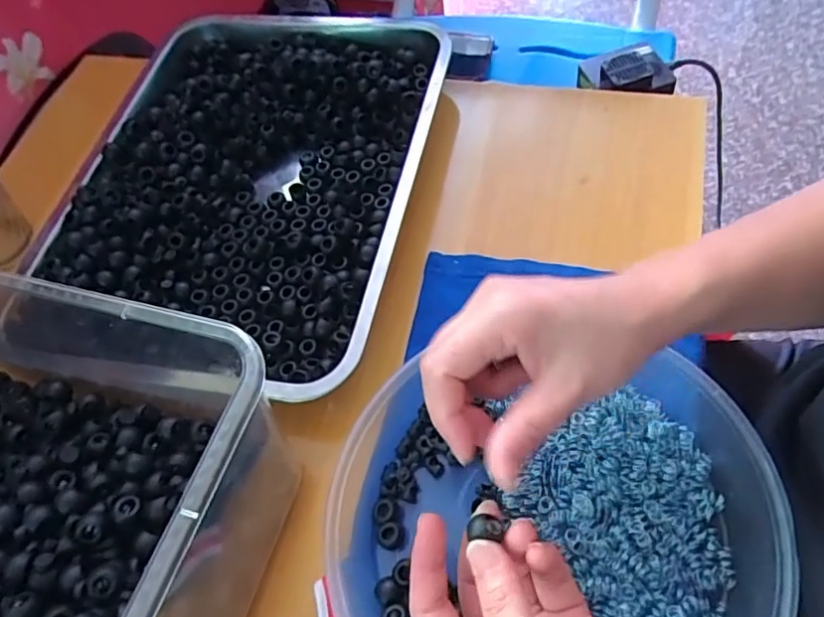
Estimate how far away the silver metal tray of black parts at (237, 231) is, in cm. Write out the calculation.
Edges: (448, 35), (265, 392)
True size ≈ 32.1 cm
Size in pixels = √((448 − 265)² + (392 − 35)²) = 401 px
Focal length ≈ 570 px
Distance = focal length × true size / size in pixels = 570 × 32.1 / 401 = 45.6 cm
